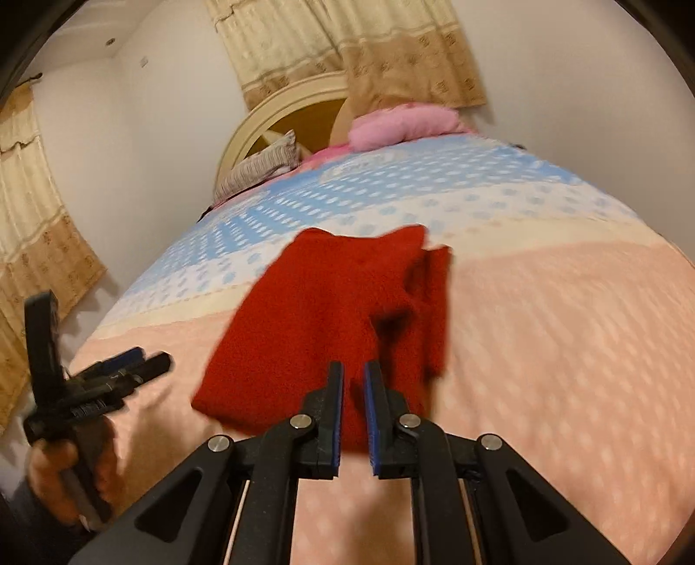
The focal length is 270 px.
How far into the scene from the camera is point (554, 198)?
338 mm

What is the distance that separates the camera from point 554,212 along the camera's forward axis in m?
0.307

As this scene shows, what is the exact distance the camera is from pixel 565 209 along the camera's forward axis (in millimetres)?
305

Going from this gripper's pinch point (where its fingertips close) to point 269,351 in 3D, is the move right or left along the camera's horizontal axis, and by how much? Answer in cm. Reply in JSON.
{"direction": "left", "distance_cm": 6.1}

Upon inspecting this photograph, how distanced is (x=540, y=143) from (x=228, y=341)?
212.7 centimetres

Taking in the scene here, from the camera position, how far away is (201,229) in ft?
3.490

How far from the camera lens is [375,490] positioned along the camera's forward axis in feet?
0.443

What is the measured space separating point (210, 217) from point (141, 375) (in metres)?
1.308

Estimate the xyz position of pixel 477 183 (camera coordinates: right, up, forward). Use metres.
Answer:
(0.250, 0.233, 0.453)

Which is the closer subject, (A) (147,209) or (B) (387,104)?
(B) (387,104)

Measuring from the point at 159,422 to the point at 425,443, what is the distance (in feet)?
1.040

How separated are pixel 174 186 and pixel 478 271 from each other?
249.0 centimetres

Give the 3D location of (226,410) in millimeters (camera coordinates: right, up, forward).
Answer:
(-91, -80, 173)

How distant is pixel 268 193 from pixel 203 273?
0.633m

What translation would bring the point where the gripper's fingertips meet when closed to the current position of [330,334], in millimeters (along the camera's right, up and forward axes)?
(-15, 14, 53)

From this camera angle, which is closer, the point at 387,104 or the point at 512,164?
the point at 512,164

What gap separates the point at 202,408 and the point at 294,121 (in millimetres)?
1800

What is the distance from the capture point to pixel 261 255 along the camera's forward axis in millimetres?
498

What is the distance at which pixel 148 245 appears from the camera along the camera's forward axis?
5.617 ft

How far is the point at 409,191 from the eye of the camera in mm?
512

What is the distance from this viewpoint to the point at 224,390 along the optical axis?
179 millimetres

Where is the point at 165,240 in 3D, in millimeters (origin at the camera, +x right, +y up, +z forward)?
(-1605, 526, 1900)

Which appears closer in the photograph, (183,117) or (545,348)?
(545,348)

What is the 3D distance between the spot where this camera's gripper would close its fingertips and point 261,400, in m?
0.078

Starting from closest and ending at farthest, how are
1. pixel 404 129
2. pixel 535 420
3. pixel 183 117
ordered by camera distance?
pixel 535 420, pixel 404 129, pixel 183 117

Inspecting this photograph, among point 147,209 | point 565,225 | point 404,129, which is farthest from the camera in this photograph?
point 147,209

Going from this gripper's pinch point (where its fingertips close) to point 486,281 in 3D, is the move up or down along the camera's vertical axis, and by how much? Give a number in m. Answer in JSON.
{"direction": "up", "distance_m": 0.057}
